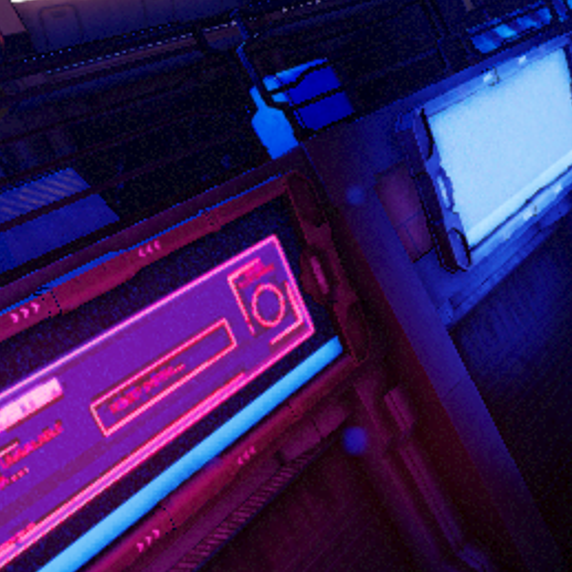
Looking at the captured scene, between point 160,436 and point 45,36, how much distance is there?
26.9ft

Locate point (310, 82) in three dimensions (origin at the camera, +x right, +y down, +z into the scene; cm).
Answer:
(28, -208, 731)

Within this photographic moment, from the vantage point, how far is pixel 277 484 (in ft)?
19.1

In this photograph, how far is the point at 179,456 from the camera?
4.47 metres

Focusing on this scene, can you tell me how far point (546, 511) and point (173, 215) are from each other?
18.6 ft

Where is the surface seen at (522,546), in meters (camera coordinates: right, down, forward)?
(2.20, 2.41, 6.29)

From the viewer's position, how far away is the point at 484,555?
642 centimetres

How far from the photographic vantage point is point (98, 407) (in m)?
4.15

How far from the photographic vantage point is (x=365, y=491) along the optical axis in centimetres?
651

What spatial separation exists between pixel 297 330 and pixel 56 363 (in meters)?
1.78

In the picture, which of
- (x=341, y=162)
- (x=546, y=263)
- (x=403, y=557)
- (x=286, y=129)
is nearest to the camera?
(x=341, y=162)

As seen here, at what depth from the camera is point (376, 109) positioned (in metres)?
6.77

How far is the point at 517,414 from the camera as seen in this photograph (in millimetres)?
8103

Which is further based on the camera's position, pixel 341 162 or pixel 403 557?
pixel 403 557

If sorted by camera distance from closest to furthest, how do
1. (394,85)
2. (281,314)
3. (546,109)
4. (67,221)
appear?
(281,314), (67,221), (546,109), (394,85)

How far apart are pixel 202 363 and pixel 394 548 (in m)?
3.17

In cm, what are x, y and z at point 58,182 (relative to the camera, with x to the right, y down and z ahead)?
(-168, -77, 553)

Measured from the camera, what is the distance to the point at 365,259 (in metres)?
5.94

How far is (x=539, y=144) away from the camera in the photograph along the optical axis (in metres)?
7.80

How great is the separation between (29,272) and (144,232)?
0.74 m

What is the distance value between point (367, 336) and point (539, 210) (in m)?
3.12

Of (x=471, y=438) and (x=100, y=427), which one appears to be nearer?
(x=100, y=427)

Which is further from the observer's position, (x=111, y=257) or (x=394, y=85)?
(x=394, y=85)
